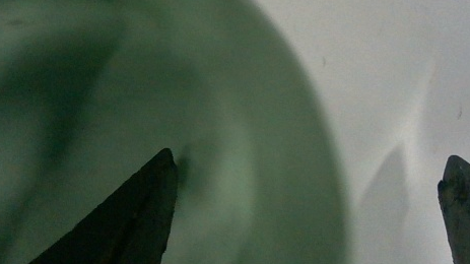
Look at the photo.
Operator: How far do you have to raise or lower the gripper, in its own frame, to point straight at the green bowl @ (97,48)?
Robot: It's 1.0in up in the gripper's frame.
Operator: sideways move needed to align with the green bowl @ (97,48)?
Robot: It comes to 2.1in left.
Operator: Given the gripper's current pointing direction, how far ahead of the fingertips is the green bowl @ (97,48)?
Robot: 0.6in along the approach axis.
